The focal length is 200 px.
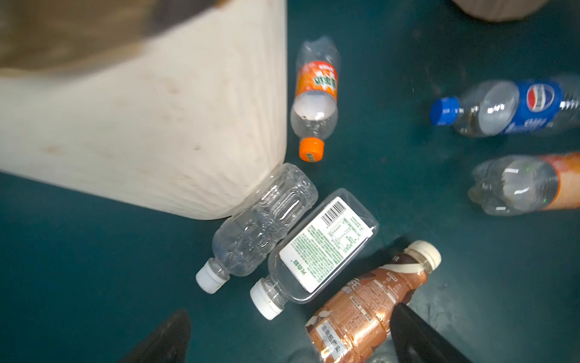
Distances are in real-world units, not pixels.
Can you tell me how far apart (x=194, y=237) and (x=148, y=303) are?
3.64 inches

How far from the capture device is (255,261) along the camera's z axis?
21.6 centimetres

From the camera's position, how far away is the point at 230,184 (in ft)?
0.62

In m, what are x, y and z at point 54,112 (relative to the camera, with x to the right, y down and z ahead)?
(-0.079, -0.028, 0.070)

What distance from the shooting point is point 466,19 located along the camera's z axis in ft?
1.09

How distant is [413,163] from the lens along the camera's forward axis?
0.28m

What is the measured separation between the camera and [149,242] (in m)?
0.28

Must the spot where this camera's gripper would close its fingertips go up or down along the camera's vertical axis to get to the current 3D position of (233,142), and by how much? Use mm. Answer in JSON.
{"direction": "up", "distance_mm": 87}

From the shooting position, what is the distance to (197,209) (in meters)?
0.21

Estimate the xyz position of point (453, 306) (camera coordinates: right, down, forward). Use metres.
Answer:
(0.195, 0.115, 0.235)

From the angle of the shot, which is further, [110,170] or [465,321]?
[465,321]

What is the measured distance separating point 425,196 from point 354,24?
294mm

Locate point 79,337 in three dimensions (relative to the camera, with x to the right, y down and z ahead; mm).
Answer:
(-260, 162, 255)

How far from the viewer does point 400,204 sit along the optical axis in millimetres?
268

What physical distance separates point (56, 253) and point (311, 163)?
1.235ft

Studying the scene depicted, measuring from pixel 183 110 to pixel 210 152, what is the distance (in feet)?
0.13

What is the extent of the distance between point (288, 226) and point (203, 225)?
130 millimetres

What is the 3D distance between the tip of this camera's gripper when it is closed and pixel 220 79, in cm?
10.7

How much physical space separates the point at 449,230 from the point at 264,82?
27.5 cm

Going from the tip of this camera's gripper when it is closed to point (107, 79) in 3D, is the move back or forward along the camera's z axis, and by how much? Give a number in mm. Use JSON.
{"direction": "back", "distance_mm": 28}

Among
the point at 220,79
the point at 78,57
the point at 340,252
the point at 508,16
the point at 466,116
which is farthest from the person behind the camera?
the point at 508,16

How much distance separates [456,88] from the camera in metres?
0.30

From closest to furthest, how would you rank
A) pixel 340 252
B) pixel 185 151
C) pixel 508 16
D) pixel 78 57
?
pixel 78 57, pixel 185 151, pixel 340 252, pixel 508 16

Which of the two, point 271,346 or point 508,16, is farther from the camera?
point 508,16

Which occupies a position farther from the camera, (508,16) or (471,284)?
(508,16)

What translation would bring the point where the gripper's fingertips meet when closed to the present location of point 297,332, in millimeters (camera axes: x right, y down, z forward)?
(15, 95, 145)

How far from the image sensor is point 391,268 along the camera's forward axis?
22.1 cm
